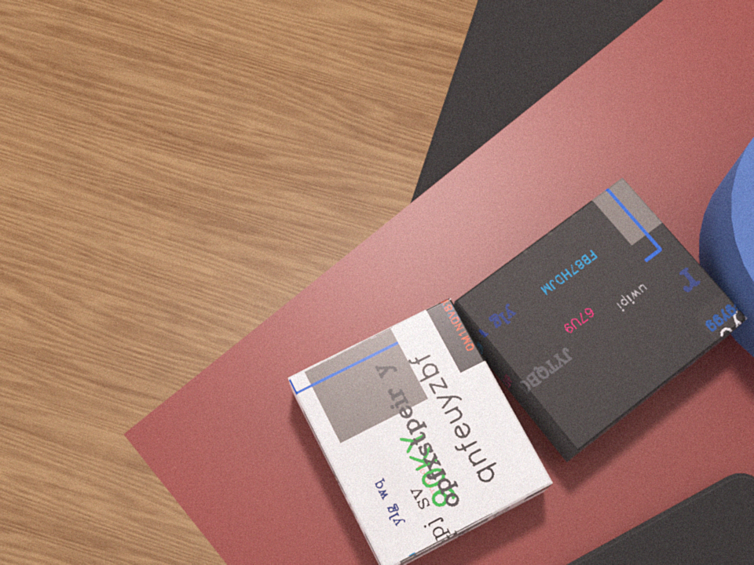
Tell me the distance from the viewpoint to pixel x=441, y=504.
(1) 1212 mm (2) 434 mm (3) 725 mm
2
what is distance of pixel x=507, y=341 to the camera
(1) 56 mm (2) 225 mm (3) 112 mm (4) 452 mm
4
Which one is farther, camera-wise: pixel x=689, y=519 or pixel x=77, y=268?
(1) pixel x=77, y=268 (2) pixel x=689, y=519
1
Please report the distance between the lens and the box at x=596, y=318.
(1) 1481 mm (2) 999 mm (3) 674 mm (4) 455 mm
4
Which sits in front relative to the camera, pixel x=570, y=373 or pixel x=393, y=20?
(1) pixel x=570, y=373 (2) pixel x=393, y=20
1
What's the depth of pixel x=10, y=21 in this frame?
(1) 2408 mm (2) 901 mm (3) 1473 mm
3
Pixel x=441, y=504 and the box at x=596, y=318: distance?
(1) 95 mm (2) 189 mm (3) 376 mm
1
If I drew a straight line from pixel x=689, y=519 to pixel x=507, y=341, how long would it be?
(1) 98 mm (2) 53 mm
1
